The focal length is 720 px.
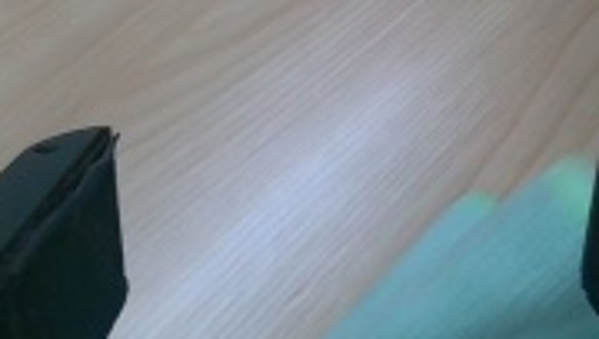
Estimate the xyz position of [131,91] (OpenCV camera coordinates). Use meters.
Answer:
(-0.052, -0.024, 0.226)

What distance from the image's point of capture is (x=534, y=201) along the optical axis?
215 millimetres

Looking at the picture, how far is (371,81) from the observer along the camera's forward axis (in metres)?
0.23

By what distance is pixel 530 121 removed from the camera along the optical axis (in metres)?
0.23

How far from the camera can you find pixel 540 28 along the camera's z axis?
25.1 centimetres

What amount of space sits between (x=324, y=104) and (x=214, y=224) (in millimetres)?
53

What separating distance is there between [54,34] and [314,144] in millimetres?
91

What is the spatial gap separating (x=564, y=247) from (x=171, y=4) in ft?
0.48

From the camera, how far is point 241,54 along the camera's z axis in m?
0.23

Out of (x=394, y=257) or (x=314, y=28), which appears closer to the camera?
(x=394, y=257)

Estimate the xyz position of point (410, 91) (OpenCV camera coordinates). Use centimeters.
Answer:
(3.6, -2.5, 23.4)

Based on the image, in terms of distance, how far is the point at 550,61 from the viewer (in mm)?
244

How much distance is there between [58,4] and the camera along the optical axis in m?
0.24

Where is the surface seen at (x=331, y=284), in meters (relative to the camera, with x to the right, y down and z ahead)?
(0.009, 0.032, 0.202)

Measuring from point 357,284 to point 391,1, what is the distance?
0.340 feet

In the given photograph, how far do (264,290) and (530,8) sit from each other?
0.14 meters

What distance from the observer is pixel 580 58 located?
0.25 m

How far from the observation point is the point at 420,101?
23.2cm

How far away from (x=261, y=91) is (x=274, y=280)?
2.47 inches

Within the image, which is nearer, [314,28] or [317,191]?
[317,191]
